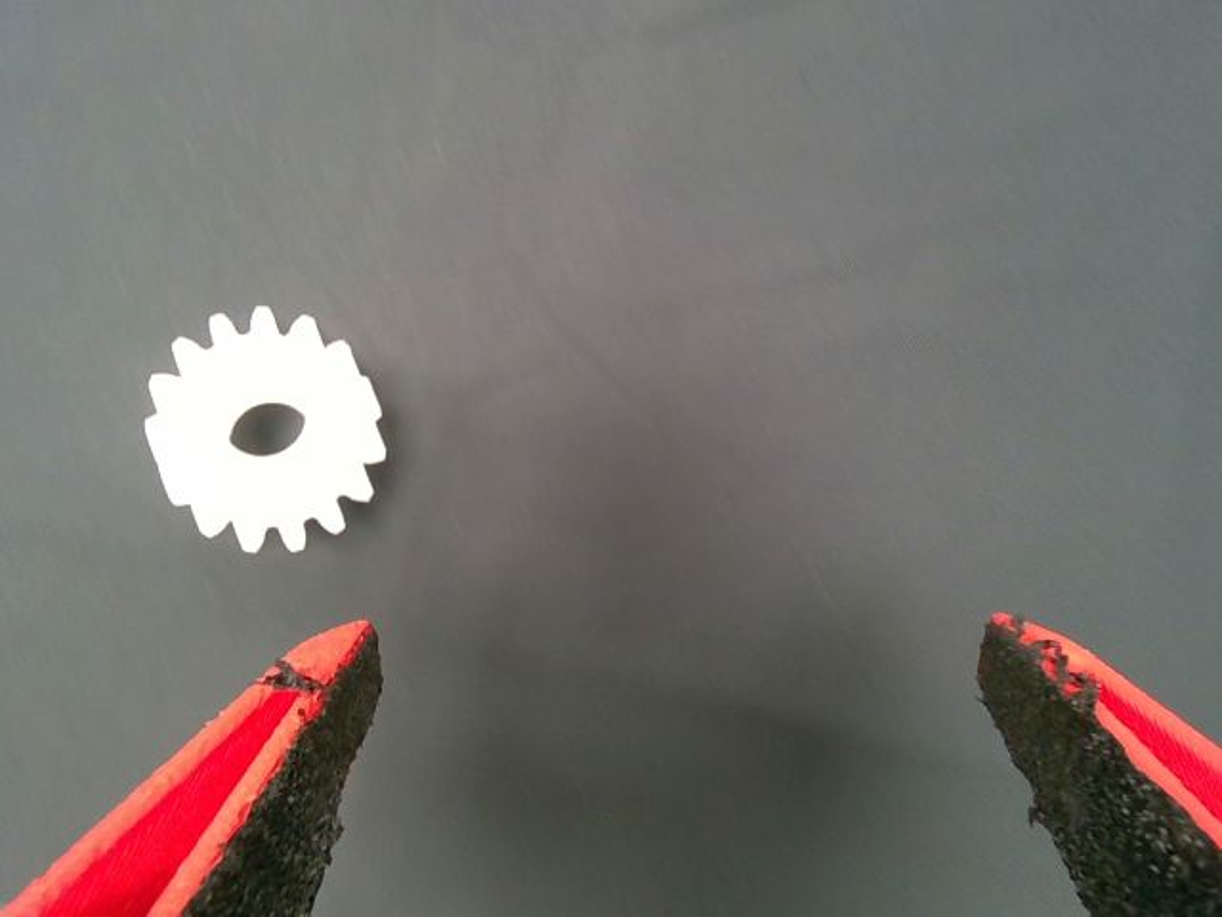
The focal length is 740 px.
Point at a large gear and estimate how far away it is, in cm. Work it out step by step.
Position in the image: (256, 367)
Endpoints: (161, 476), (368, 382)
Size in pixels = sqrt((368 - 161)^2 + (476 - 382)^2) = 227 px
Actual size: about 4.3 cm
Depth = focal length * actual size / size in pixels = 740 * 4.3 / 227 = 14.0 cm
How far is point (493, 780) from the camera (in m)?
0.169
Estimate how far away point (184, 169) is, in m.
0.156
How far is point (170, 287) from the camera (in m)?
0.155
